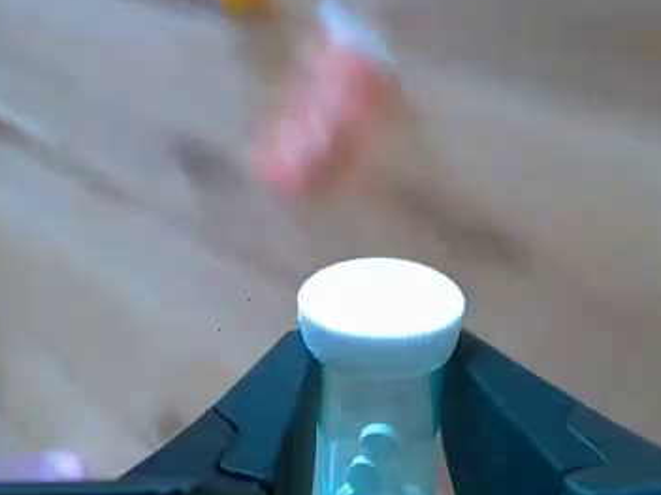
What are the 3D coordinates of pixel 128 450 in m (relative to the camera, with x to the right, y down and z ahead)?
(-0.086, 0.086, 0.257)

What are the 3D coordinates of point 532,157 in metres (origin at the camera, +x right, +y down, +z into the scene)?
(0.066, -0.029, 0.200)

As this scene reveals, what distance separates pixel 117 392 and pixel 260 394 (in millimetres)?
212

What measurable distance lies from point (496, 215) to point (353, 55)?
89mm

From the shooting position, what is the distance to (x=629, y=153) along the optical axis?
0.611 feet

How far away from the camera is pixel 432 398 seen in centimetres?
9.5

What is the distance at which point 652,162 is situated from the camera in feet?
0.60

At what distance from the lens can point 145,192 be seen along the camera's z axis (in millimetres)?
283

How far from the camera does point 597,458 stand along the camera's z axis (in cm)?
6.3

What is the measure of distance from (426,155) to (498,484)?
15.6 centimetres

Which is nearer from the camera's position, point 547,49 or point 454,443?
point 454,443

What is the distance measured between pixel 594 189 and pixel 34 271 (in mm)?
265

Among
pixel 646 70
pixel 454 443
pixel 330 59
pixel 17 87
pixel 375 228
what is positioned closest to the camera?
pixel 454 443

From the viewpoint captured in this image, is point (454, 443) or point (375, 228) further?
point (375, 228)

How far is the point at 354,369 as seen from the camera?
0.09 meters

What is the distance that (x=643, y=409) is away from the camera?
6.76 inches

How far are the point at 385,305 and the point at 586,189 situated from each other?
0.12 meters

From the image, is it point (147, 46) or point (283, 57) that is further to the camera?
point (147, 46)

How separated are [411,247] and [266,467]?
15.9 cm

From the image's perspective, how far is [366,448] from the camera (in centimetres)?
9.6

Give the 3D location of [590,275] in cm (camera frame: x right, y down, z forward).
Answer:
(7.8, 0.9, 18.5)

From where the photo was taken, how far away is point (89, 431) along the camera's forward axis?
27.1 centimetres

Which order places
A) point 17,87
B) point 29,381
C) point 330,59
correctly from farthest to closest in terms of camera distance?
point 17,87, point 29,381, point 330,59
